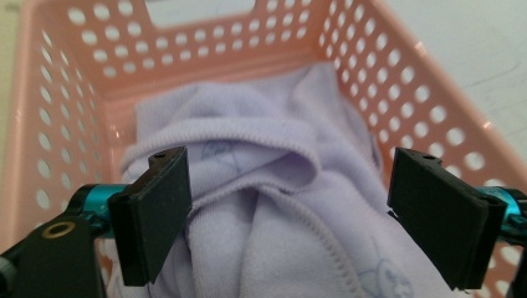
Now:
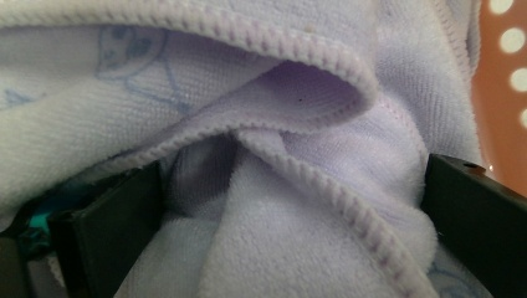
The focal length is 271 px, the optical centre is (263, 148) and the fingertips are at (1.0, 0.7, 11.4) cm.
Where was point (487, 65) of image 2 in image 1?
[389, 169]
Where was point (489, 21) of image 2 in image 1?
[382, 146]
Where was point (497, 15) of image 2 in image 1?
[385, 142]
